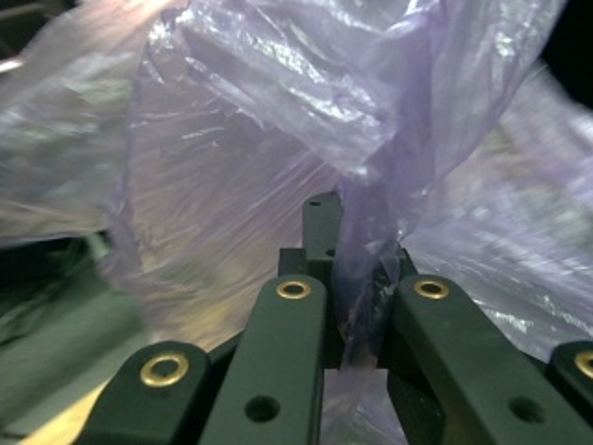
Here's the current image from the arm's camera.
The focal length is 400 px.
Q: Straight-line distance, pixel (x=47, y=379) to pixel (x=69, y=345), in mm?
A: 133 mm.
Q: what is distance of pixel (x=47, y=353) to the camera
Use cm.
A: 144.2 cm.
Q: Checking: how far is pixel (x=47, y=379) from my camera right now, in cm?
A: 134.7 cm.
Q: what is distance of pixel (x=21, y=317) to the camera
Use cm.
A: 163.6 cm.
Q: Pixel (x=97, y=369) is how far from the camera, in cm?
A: 133.2 cm.
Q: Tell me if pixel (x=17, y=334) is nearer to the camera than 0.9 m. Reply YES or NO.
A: NO.
